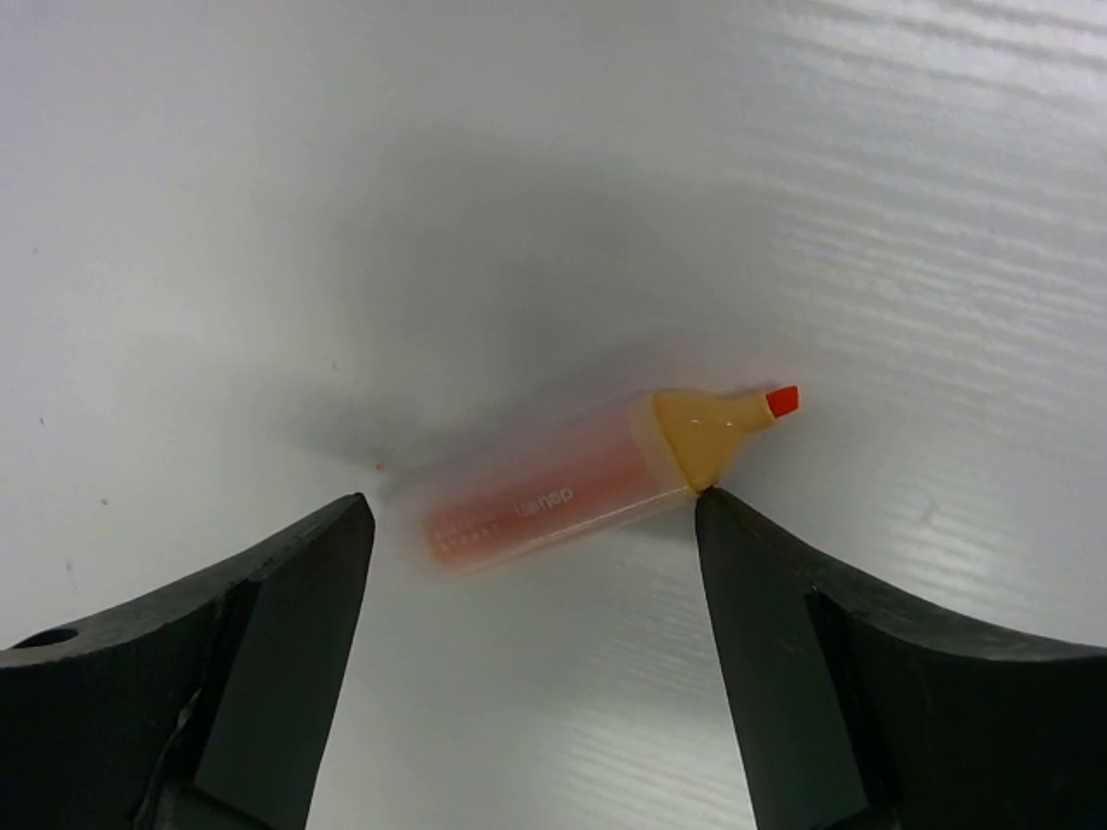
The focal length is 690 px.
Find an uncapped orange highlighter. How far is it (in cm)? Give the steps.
Pixel: (564, 486)
Opposite edges: (422, 526), (800, 399)
Span in pixels = √((800 − 422)² + (526 − 399)²) = 399 px
Physical span ≈ 9.4 cm
Distance = focal length × physical span ÷ span in pixels = 690 × 9.4 ÷ 399 = 16.3 cm
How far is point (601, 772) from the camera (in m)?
0.19
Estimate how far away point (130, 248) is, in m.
0.17
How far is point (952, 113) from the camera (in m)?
0.12
